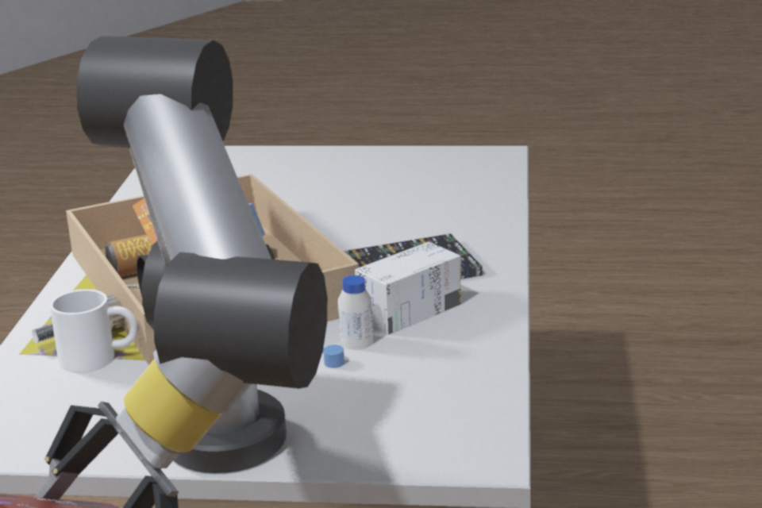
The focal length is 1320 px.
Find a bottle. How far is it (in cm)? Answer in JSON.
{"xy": [355, 313], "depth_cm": 169.8}
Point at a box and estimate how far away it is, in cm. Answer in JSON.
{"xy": [412, 286], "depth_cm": 175.5}
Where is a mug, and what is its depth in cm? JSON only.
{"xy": [86, 329], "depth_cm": 166.9}
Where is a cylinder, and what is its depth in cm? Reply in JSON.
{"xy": [333, 356], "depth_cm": 167.0}
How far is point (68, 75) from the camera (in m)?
5.238
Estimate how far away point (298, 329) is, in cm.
107.4
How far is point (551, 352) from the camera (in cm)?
302.6
